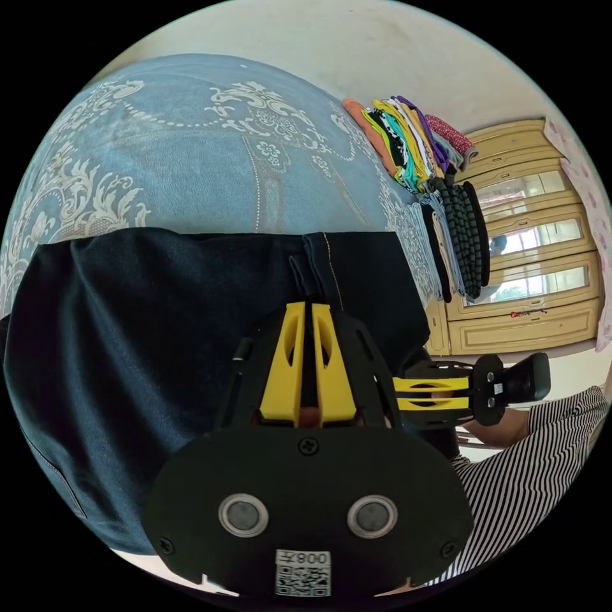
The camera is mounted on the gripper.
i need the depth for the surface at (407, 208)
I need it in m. 0.527 m.
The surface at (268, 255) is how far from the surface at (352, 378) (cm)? 13.6 cm.
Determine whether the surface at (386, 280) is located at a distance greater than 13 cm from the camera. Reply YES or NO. YES.
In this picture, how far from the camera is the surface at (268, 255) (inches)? 6.5 in.
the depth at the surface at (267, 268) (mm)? 163 mm.
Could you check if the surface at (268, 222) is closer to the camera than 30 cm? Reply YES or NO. YES.
